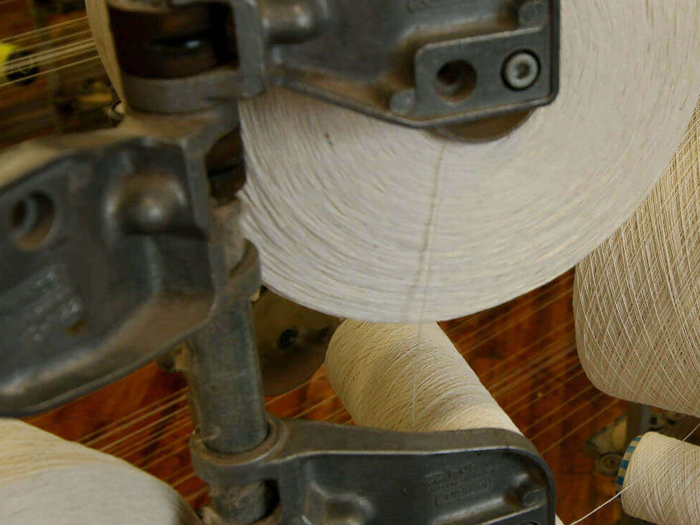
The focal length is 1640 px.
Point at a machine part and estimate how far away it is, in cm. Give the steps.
Pixel: (383, 504)
Opposite edges: (205, 515), (554, 498)
Apparent size = √((554 − 205)² + (515 − 498)²) = 349 px
True size ≈ 15.5 cm
Depth = focal length × true size / apparent size = 1640 × 15.5 / 349 = 72.8 cm
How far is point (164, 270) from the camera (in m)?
0.60
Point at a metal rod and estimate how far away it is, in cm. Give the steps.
Pixel: (227, 382)
Opposite edges: (223, 307), (230, 451)
Apparent size = √((230 − 223)² + (451 − 307)²) = 144 px
True size ≈ 5.9 cm
Depth = focal length × true size / apparent size = 1640 × 5.9 / 144 = 67.2 cm
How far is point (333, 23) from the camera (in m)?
0.63
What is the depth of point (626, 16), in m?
0.69
